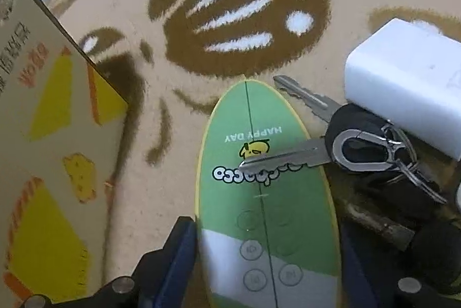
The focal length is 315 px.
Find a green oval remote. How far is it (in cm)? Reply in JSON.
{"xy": [269, 249], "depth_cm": 11.2}
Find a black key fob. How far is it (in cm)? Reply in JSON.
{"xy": [444, 254], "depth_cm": 10.0}
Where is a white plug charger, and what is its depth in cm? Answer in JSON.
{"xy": [419, 81], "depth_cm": 11.0}
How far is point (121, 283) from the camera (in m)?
0.073
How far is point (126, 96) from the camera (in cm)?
19.5
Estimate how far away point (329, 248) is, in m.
0.109
